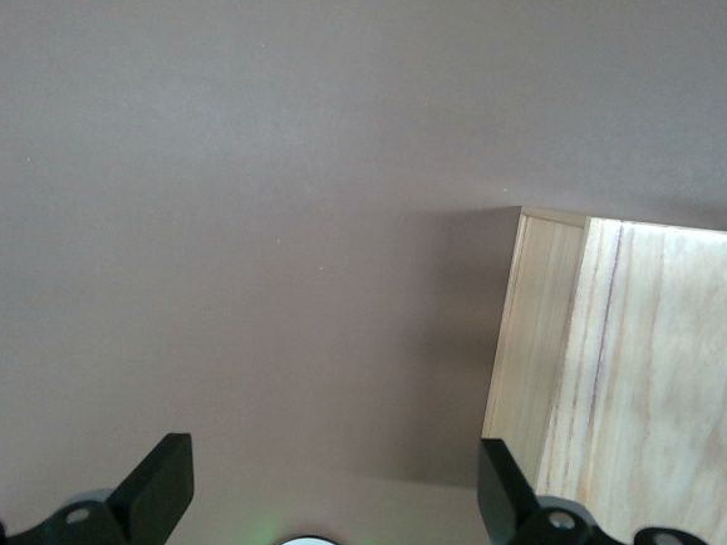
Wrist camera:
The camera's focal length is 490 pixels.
As seen in the photo, which lies farther from the camera: the box at (x=653, y=376) or point (x=258, y=415)? Tell me briefly.
For the box at (x=653, y=376) versus point (x=258, y=415), the deeper object is point (x=258, y=415).
